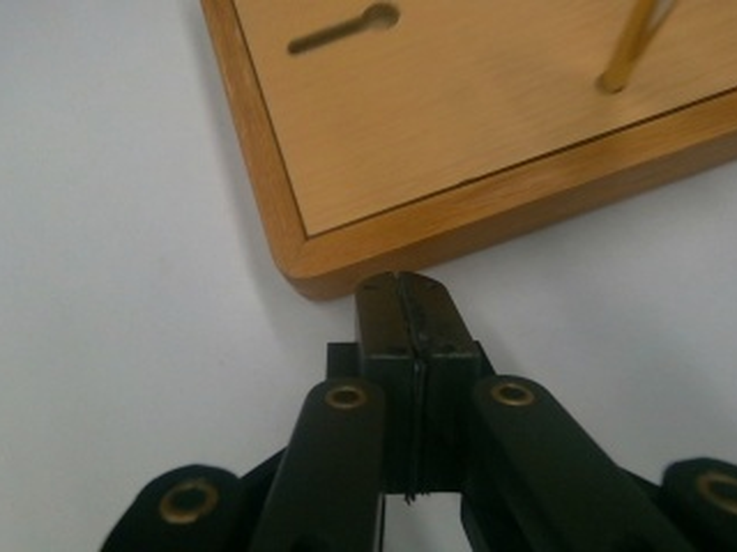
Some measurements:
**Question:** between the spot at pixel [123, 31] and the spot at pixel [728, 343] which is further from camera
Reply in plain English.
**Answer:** Checking the spot at pixel [123, 31] against the spot at pixel [728, 343], the farther from the camera turns out to be the spot at pixel [123, 31].

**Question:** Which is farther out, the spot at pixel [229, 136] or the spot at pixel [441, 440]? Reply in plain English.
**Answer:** Between the spot at pixel [229, 136] and the spot at pixel [441, 440], the object deeper in the scene is the spot at pixel [229, 136].

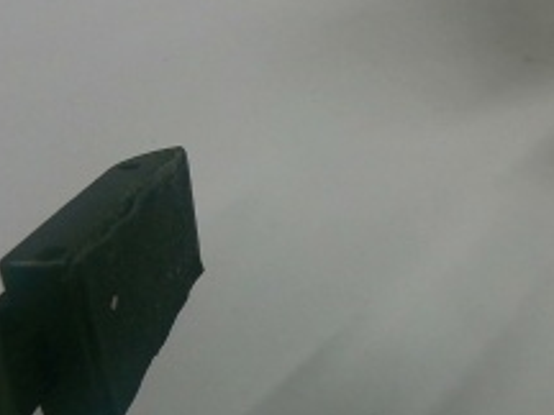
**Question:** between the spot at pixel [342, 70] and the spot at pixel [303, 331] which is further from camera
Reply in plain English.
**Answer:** Checking the spot at pixel [342, 70] against the spot at pixel [303, 331], the farther from the camera turns out to be the spot at pixel [342, 70].

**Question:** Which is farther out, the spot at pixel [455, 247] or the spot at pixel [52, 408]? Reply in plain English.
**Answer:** Between the spot at pixel [455, 247] and the spot at pixel [52, 408], the object deeper in the scene is the spot at pixel [455, 247].

